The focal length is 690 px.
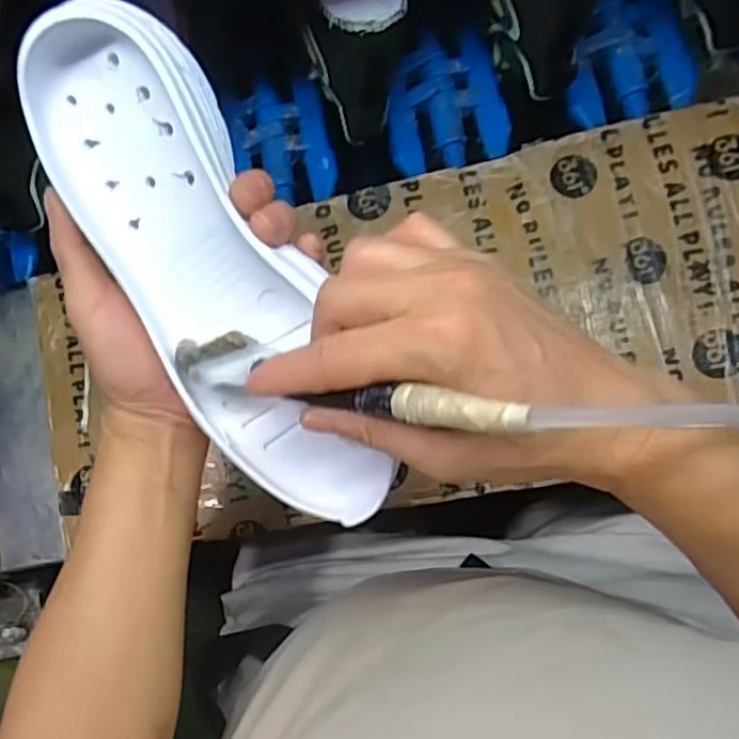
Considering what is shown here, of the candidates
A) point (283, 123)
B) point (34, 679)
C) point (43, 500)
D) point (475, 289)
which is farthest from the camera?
point (283, 123)

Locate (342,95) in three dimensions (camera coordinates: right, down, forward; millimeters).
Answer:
(-27, -208, 577)

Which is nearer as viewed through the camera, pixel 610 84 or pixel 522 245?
pixel 522 245

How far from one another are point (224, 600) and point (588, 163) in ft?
1.459

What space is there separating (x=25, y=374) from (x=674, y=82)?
579 millimetres

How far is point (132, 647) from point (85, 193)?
238mm

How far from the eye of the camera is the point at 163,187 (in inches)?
13.62

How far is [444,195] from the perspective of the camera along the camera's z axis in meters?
0.568

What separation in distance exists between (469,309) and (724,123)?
1.357 ft

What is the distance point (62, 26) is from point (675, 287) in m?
0.429

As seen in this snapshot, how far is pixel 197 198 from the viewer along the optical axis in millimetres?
343

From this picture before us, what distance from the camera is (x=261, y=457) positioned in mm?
353

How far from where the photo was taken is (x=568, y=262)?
549 mm

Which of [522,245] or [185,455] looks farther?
[522,245]

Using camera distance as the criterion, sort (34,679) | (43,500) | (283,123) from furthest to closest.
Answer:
(283,123) > (43,500) > (34,679)

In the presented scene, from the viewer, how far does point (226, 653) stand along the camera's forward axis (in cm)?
51.9

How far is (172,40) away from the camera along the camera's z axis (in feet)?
1.093

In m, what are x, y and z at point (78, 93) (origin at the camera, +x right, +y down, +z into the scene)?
(-0.143, -0.133, 0.342)

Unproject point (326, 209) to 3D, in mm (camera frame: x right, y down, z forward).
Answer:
(-38, -122, 569)

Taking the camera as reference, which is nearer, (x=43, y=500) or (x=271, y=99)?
(x=43, y=500)

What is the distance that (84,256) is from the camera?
1.126 feet

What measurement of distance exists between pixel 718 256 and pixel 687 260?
0.020m

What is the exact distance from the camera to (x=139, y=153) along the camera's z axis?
34.7 centimetres
